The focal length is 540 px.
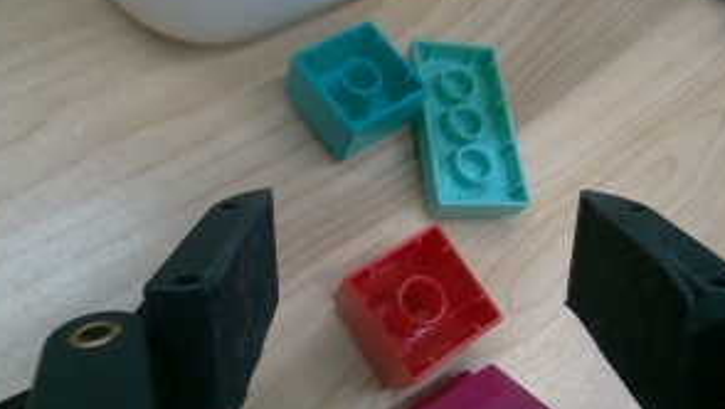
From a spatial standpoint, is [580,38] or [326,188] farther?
[580,38]

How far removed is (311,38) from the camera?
194 millimetres

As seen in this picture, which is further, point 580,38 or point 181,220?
point 580,38

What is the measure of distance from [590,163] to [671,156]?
41 millimetres

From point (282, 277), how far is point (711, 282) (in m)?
0.111

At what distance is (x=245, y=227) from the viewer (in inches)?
3.44

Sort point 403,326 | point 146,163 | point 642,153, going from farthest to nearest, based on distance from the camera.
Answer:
1. point 642,153
2. point 146,163
3. point 403,326

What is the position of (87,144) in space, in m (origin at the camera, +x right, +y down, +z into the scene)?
(-0.081, -0.018, 0.158)

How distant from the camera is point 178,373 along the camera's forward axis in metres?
0.072

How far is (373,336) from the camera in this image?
13.8 centimetres

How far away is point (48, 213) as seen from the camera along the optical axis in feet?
0.484

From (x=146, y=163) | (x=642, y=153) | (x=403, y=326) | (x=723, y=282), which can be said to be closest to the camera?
(x=723, y=282)

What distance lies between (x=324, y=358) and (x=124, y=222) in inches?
2.66

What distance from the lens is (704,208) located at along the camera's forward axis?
206mm

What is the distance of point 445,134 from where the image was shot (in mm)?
180

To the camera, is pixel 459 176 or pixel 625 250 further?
pixel 459 176

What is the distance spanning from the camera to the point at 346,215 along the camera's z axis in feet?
0.553

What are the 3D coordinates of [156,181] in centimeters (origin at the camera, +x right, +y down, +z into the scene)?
(-6.1, -0.7, 15.8)

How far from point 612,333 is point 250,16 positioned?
0.134m

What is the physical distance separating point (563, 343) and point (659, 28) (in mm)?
167

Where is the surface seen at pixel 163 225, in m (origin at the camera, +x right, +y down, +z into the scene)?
(-0.057, 0.006, 0.154)

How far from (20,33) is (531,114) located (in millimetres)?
177

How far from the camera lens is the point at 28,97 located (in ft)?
0.523
